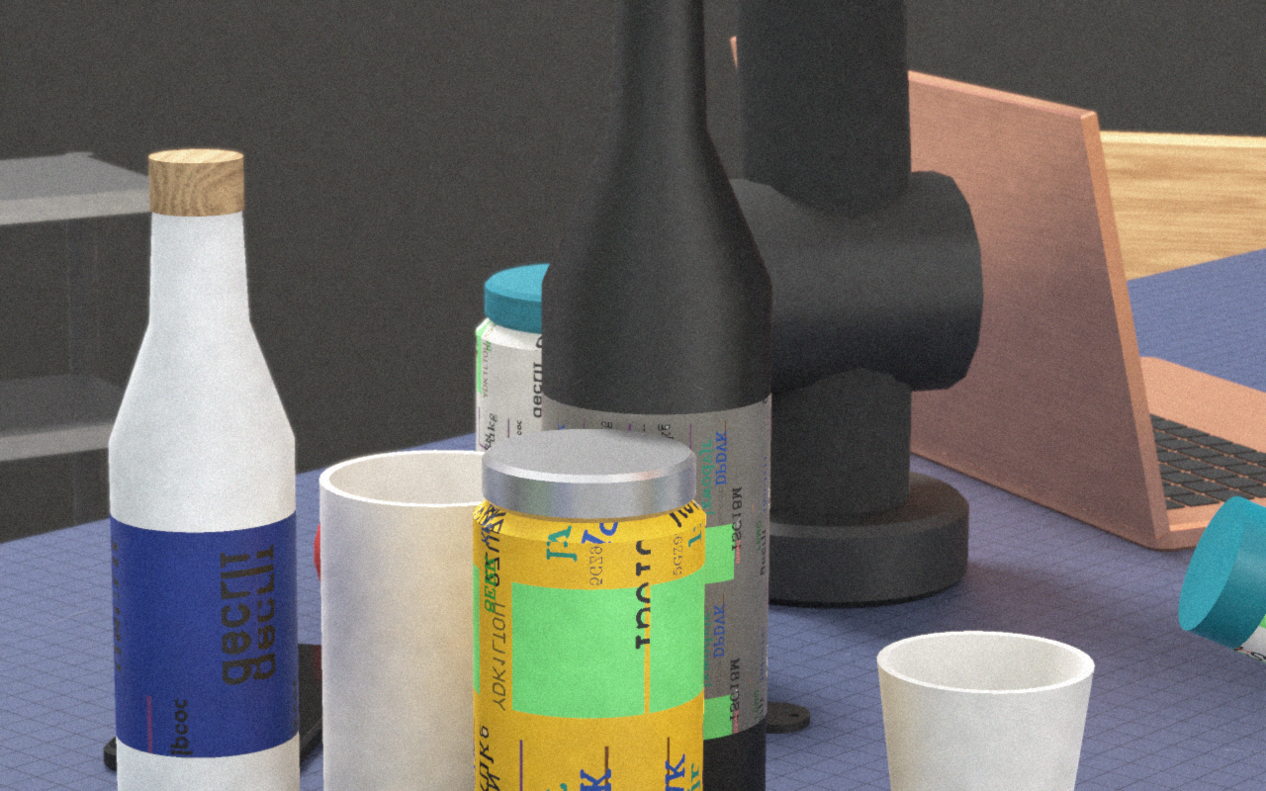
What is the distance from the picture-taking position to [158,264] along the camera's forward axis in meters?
1.126

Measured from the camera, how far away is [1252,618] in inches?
40.95

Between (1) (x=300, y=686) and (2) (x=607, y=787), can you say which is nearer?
(2) (x=607, y=787)

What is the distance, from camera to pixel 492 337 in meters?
1.337

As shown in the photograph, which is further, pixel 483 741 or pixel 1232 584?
pixel 483 741

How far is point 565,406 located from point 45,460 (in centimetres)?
367.7

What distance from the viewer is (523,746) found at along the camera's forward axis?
1.090 metres

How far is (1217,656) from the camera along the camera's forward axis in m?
1.400

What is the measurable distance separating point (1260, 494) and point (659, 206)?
558mm

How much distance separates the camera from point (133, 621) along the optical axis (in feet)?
3.736

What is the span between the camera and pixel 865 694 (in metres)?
1.347

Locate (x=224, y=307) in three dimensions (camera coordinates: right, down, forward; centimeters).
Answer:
(-13.0, -2.8, 112.6)

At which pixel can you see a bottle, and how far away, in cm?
(203, 512), 112.3 cm

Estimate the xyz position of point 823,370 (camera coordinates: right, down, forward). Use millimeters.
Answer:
(79, -10, 1461)

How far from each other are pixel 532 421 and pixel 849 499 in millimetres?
201

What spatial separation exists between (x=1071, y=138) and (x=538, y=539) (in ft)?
1.649

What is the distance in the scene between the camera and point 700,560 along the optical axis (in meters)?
1.098

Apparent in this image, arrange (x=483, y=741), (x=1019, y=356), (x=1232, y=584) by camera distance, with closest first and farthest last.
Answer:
(x=1232, y=584) < (x=483, y=741) < (x=1019, y=356)
